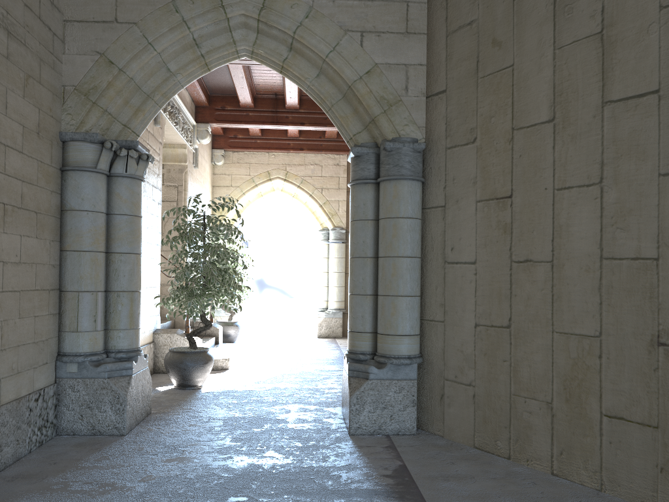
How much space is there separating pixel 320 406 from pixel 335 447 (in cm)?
104

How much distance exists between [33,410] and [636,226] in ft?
9.90

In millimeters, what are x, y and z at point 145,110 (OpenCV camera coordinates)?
(-1154, -1020, 3531)

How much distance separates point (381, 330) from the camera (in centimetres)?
348

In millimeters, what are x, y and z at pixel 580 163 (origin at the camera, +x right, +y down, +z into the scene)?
(1126, -523, 2650)

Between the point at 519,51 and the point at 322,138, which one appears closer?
the point at 519,51

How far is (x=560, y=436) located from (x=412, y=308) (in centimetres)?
110

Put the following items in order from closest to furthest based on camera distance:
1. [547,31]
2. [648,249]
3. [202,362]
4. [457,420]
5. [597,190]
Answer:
[648,249] < [597,190] < [547,31] < [457,420] < [202,362]

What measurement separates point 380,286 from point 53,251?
189 cm

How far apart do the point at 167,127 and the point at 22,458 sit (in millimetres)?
4197

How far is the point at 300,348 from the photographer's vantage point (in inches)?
304

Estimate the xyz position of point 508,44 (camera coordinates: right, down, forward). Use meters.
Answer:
(0.91, -1.22, 3.02)

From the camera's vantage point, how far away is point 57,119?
3.28 meters

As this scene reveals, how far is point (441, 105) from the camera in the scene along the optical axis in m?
3.45

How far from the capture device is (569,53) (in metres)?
2.71

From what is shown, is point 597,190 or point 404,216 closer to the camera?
point 597,190

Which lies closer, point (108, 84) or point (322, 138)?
point (108, 84)

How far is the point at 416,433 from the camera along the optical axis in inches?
137

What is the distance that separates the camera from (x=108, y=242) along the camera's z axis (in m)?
3.48

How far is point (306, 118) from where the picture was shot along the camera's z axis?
7.62 metres

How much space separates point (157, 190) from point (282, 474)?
3689mm

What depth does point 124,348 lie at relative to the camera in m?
3.50

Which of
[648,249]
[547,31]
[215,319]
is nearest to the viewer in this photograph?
[648,249]
